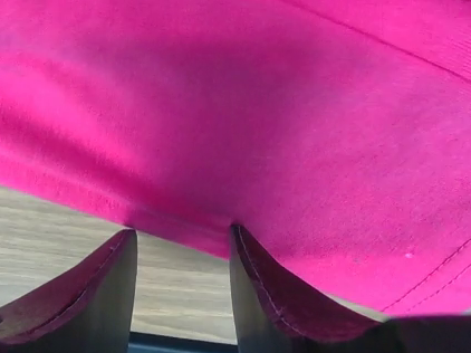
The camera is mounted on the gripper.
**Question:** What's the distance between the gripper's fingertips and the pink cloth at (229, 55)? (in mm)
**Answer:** 67 millimetres

